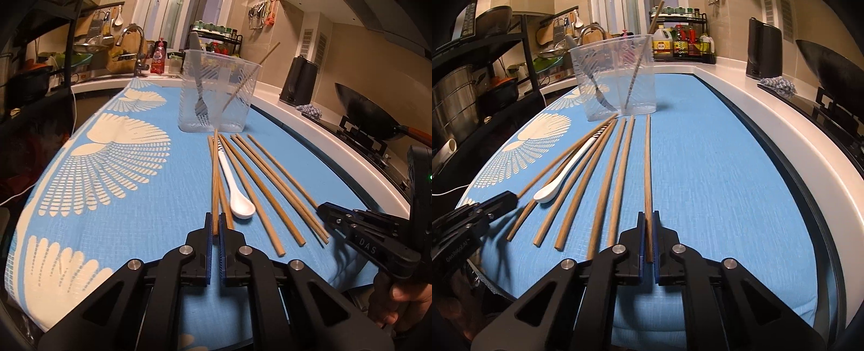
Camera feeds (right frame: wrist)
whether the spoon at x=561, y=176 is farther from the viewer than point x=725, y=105 no
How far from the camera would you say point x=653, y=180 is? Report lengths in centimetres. 16.7
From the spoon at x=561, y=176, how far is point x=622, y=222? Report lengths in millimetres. 98
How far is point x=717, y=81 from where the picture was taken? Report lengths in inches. 14.4
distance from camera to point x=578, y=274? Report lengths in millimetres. 65
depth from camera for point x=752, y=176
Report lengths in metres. 0.161
